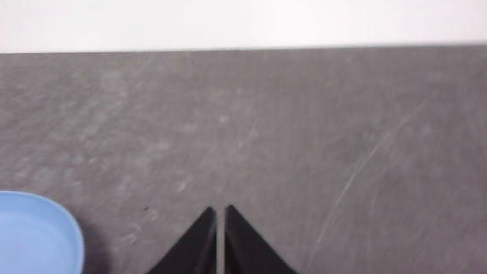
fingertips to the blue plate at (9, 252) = 0.246 meters
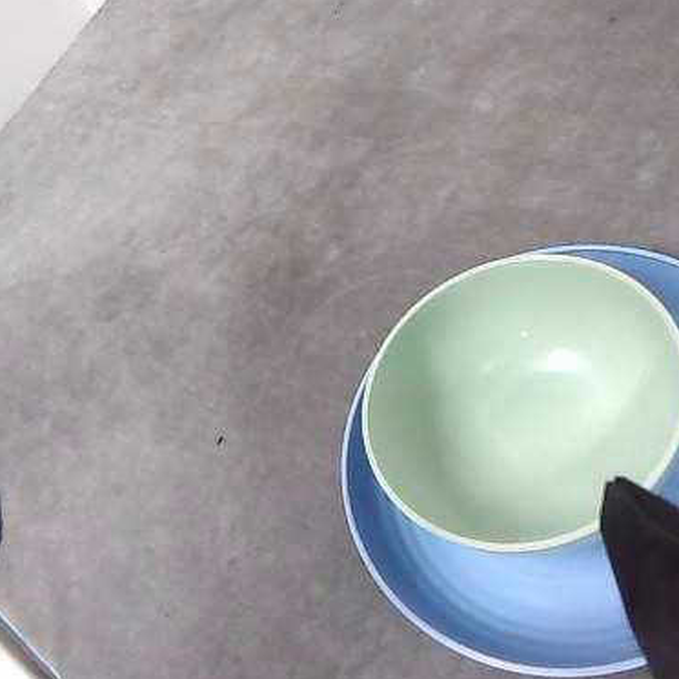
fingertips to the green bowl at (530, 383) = 0.295 meters
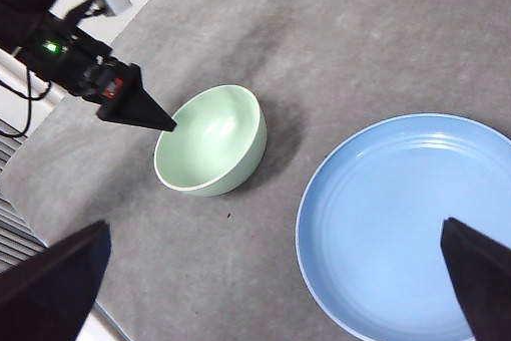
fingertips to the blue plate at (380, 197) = 0.295 meters
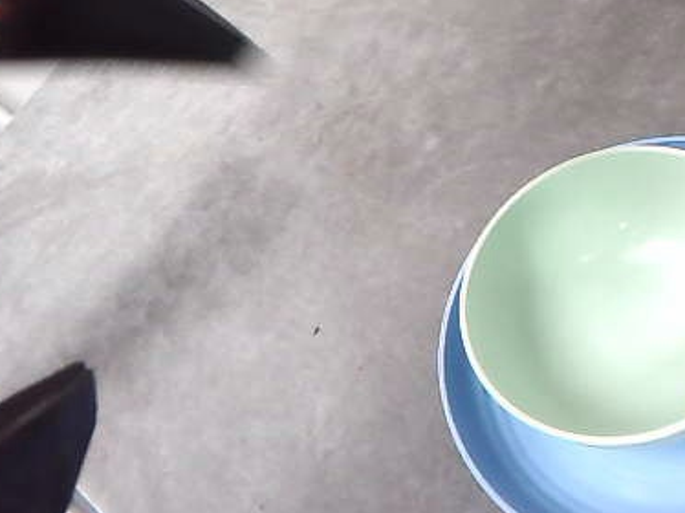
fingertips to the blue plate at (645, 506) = 0.258 meters
